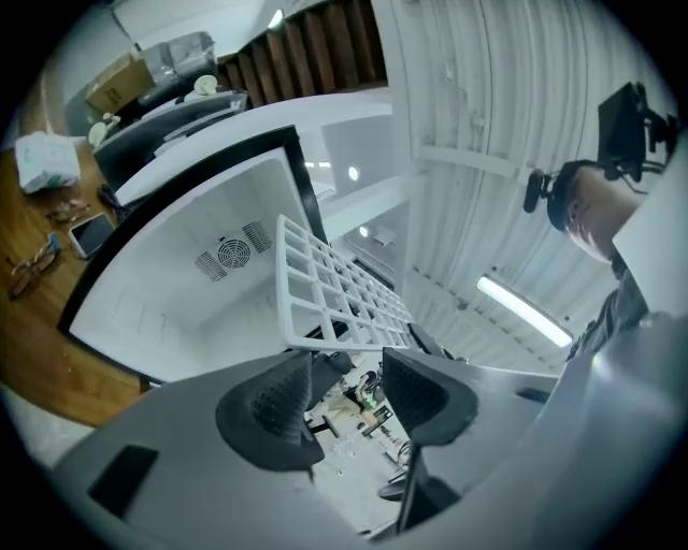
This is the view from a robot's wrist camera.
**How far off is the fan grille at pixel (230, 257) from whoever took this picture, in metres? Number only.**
0.374

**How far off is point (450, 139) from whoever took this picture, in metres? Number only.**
1.145

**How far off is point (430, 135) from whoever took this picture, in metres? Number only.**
1.287

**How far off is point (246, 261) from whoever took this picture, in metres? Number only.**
0.412

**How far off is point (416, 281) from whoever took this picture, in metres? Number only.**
2.641

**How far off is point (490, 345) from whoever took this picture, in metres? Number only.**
2.025

